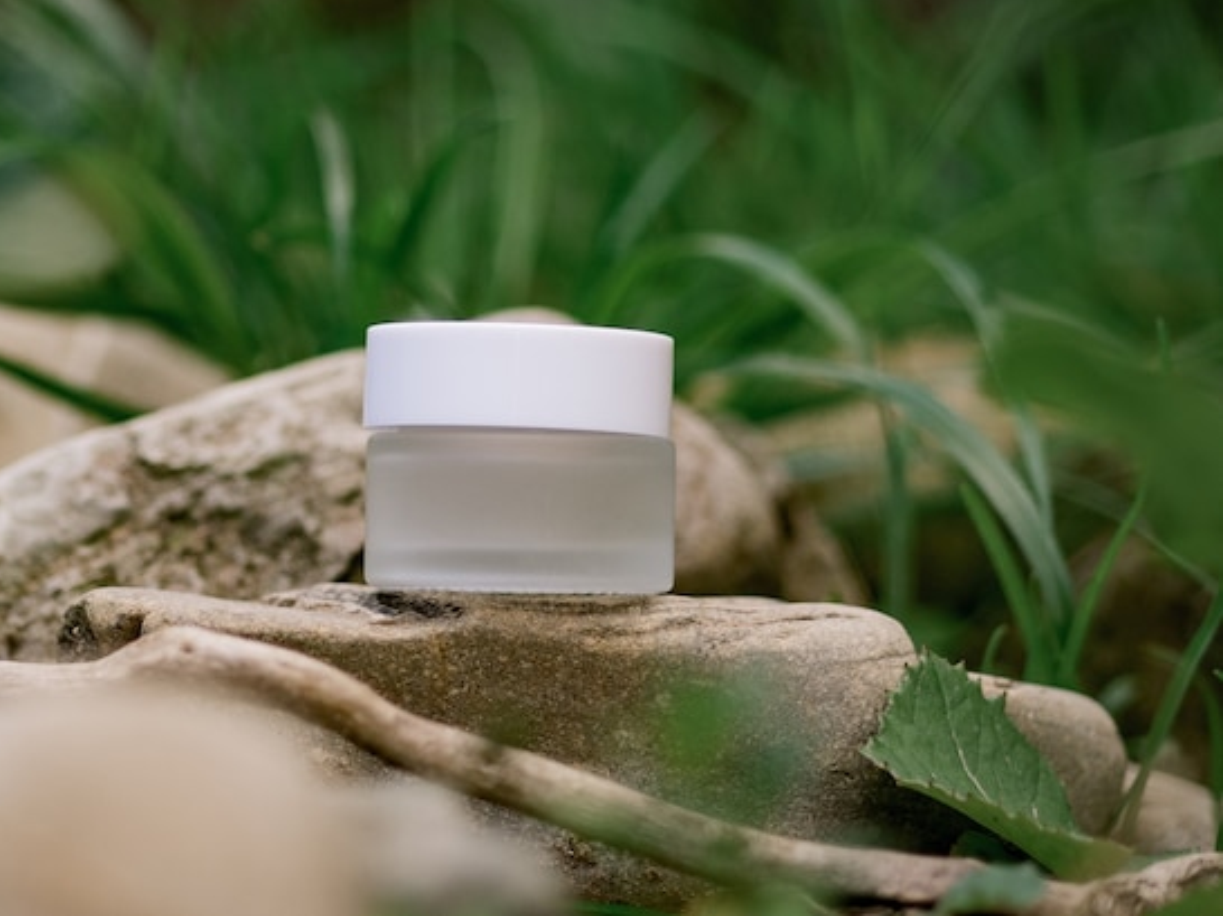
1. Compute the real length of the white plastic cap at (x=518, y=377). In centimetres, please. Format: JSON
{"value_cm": 5.5}
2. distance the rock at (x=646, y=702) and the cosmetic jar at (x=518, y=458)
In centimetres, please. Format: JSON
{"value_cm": 5.3}
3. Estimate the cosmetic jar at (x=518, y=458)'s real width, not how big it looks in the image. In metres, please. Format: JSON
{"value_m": 0.056}
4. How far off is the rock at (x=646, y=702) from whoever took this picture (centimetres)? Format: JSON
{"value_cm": 53.0}
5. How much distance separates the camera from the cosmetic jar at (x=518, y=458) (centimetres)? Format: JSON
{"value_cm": 51.9}
